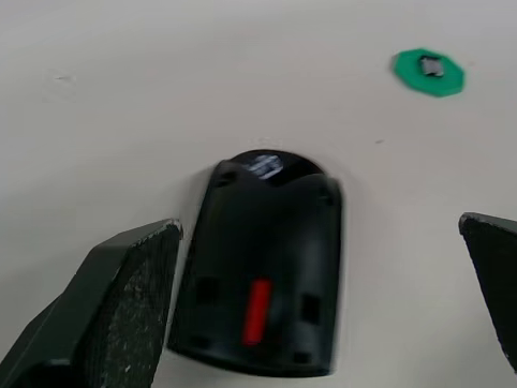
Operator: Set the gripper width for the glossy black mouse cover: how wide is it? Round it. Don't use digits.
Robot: Six centimetres.
